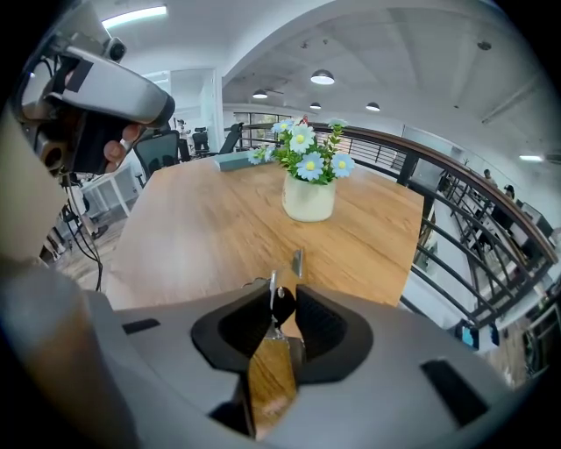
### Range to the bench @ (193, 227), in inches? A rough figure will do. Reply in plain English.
Along the camera's viewing axis, the bench @ (193, 227) is 9 inches out.

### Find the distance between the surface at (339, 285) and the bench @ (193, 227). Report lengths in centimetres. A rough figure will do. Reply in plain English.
Measured in 3D, the distance from the surface at (339, 285) to the bench @ (193, 227) is 26 centimetres.

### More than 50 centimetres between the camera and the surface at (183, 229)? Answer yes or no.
No.

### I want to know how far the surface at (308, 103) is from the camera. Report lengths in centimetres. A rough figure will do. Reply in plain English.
The surface at (308, 103) sits 477 centimetres from the camera.

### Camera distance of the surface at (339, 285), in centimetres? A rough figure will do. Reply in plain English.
In camera coordinates, the surface at (339, 285) has a depth of 15 centimetres.

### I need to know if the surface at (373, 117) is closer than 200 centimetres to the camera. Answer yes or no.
No.

